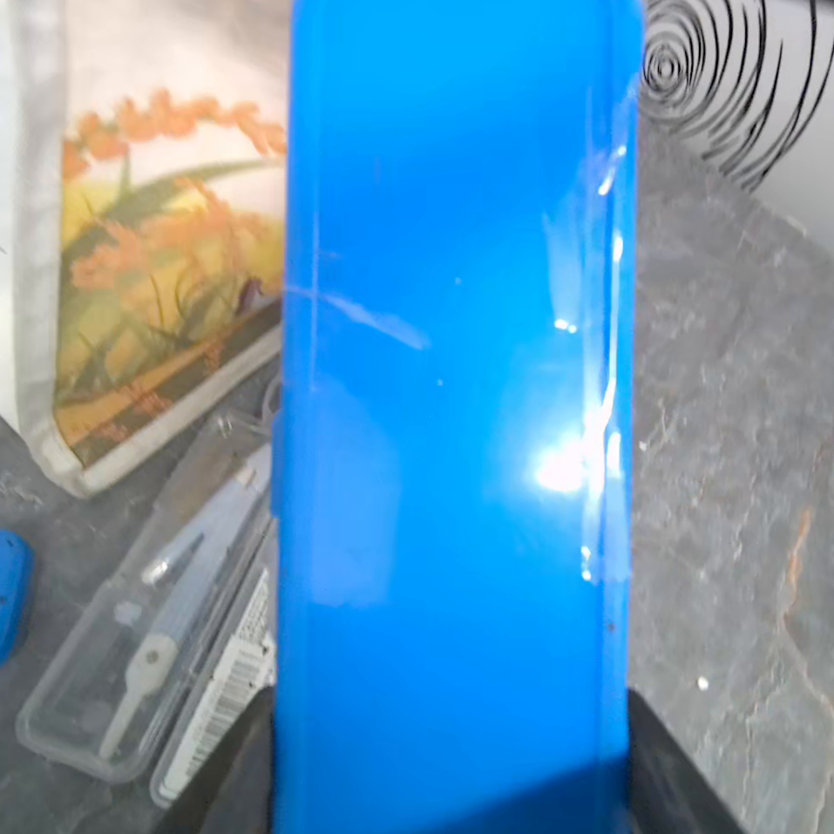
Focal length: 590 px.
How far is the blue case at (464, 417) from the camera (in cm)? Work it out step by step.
True size ≈ 4.8 cm
Edges: (281, 414), (629, 420)
Apparent size = √((629 - 281)² + (420 - 414)²) = 348 px
Depth = focal length × true size / apparent size = 590 × 4.8 / 348 = 8.1 cm
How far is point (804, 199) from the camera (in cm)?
54.7
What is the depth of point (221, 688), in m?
0.219
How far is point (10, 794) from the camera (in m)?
0.200
